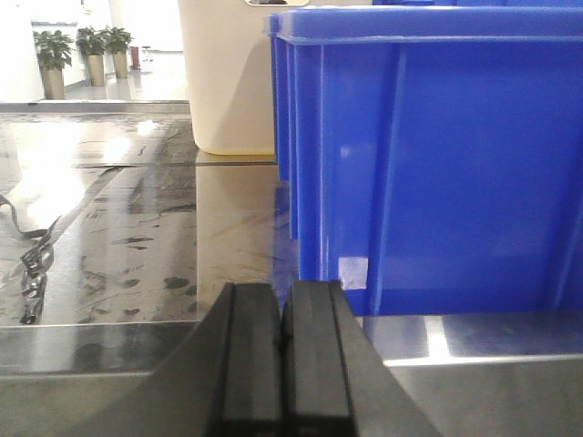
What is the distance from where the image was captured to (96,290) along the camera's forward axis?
0.286 m

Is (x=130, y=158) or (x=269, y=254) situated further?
(x=130, y=158)

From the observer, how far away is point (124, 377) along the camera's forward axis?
0.196 metres

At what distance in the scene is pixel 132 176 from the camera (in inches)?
19.57

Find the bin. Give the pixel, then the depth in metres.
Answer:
(437, 164), 0.218 metres

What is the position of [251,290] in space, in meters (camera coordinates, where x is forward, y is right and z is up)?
(0.103, -0.007, -0.021)

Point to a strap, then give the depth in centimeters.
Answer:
(33, 255), 33.1 centimeters

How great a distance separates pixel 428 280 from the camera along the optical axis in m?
0.243

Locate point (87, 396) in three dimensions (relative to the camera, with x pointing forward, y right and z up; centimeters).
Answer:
(19.8, -8.4, -8.6)

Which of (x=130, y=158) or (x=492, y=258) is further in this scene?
(x=130, y=158)

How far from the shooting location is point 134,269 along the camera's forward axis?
12.25 inches

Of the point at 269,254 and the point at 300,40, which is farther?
the point at 269,254

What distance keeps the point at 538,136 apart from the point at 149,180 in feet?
1.232

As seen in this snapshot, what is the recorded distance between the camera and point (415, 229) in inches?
9.08

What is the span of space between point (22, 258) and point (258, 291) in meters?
0.290

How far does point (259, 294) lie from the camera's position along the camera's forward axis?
0.334 feet

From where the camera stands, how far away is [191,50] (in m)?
0.503

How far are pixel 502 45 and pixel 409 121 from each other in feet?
0.161

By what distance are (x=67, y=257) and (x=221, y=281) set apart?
0.120m
